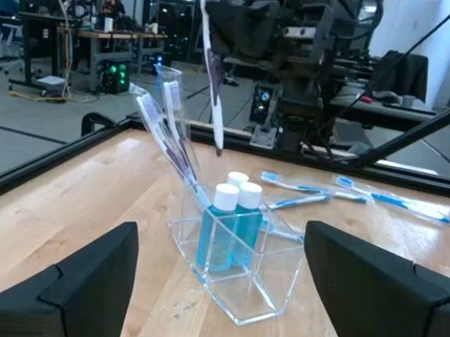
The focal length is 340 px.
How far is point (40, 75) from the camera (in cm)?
380.7
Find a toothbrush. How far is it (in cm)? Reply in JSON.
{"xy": [343, 181], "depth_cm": 62.0}
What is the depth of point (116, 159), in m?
0.592
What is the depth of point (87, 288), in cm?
6.8
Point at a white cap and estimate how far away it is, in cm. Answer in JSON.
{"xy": [226, 196], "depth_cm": 33.6}
